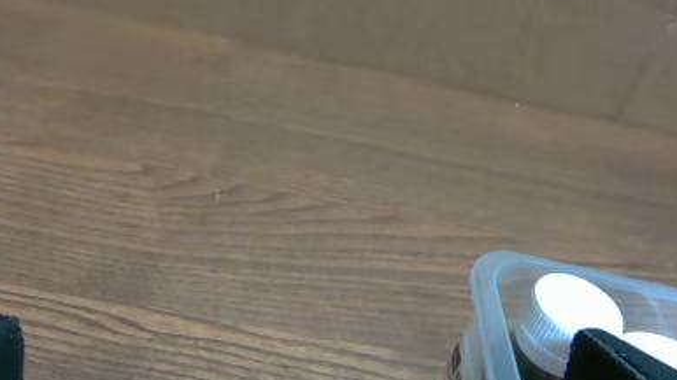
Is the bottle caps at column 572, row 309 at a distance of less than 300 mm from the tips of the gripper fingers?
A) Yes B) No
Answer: A)
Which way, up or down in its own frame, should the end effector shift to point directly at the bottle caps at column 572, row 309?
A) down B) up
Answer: A)
